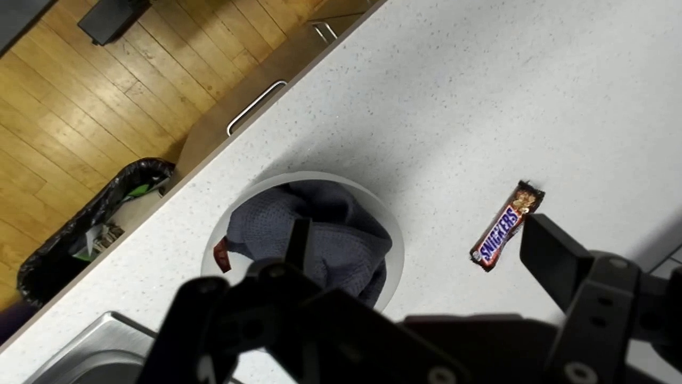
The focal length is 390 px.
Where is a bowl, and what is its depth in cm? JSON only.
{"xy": [396, 250], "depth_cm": 40.5}
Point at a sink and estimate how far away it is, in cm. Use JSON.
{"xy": [88, 342], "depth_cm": 43.1}
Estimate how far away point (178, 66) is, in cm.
114.7
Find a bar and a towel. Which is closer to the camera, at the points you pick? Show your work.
Bar: at (501, 231), depth ≈ 51.3 cm
Towel: at (352, 245), depth ≈ 34.5 cm
Compare the depths: 34.5 < 51.3
Closer to the camera: towel
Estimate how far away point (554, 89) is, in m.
0.48
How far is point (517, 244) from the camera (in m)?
0.56
